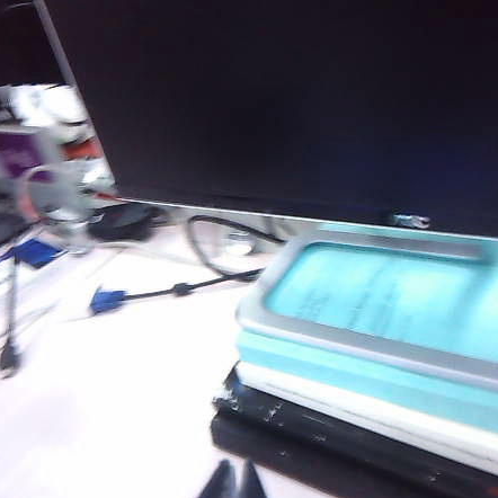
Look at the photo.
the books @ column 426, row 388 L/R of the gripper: Right.
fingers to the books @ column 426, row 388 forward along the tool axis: 190 millimeters.
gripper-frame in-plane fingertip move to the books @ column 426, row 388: Right: 96 millimeters; down: 165 millimeters.
